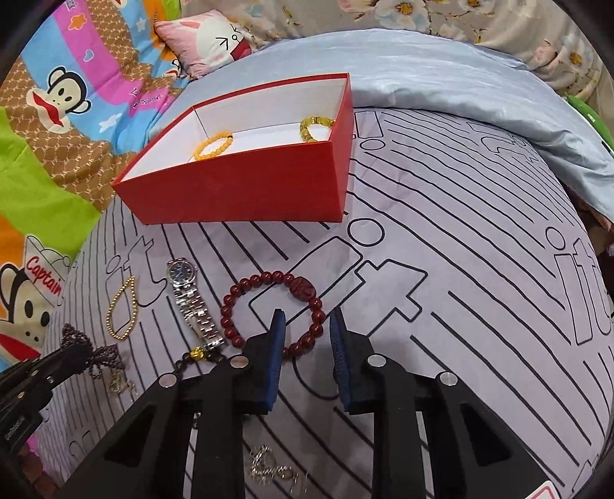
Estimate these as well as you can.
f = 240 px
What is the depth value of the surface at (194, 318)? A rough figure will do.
roughly 15 cm
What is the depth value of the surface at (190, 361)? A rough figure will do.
roughly 13 cm
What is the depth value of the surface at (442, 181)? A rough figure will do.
roughly 17 cm
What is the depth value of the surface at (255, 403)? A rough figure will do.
roughly 6 cm
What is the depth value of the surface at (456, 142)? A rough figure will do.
roughly 20 cm
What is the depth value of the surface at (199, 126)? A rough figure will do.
roughly 29 cm
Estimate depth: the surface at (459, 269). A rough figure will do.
roughly 13 cm
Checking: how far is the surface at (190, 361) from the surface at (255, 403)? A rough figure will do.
roughly 10 cm
